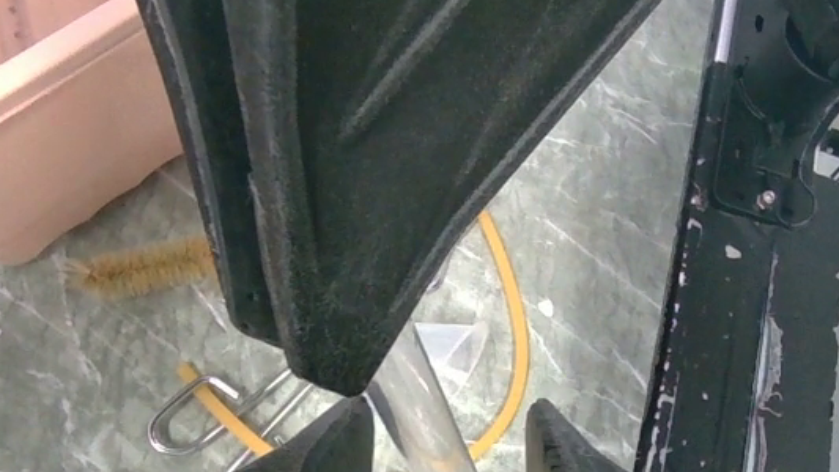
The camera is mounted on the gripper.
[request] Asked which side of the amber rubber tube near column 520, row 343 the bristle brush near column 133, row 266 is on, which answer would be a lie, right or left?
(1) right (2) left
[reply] (1)
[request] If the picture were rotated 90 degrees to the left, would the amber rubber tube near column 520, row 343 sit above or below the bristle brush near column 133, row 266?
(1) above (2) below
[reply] (1)
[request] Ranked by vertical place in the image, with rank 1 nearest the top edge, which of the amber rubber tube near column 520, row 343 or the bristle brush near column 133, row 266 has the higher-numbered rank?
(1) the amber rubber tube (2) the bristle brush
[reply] (1)
